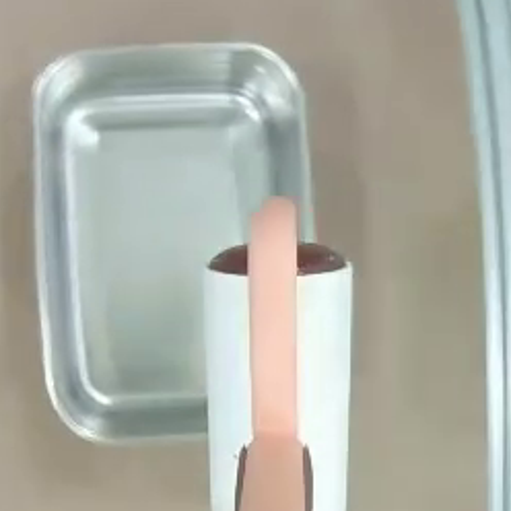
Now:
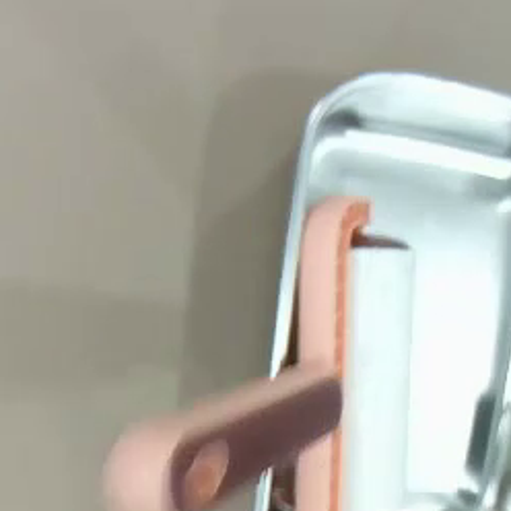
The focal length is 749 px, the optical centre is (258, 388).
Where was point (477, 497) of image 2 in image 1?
hidden
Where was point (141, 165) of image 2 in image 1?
out of view
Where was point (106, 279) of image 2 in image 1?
out of view
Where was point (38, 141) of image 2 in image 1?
out of view
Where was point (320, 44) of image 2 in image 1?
[68, 46]
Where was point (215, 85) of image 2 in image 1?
out of view
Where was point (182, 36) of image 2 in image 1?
out of view
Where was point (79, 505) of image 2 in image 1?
out of view
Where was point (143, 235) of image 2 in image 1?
out of view
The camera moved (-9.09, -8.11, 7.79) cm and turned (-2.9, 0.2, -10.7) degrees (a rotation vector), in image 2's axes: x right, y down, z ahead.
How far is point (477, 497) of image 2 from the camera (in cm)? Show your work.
Match in image 1: hidden, so can't triangulate
Estimated depth ≈ 32.2 cm
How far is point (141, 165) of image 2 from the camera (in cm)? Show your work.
Match in image 1: out of view, so can't triangulate
Estimated depth ≈ 27.9 cm
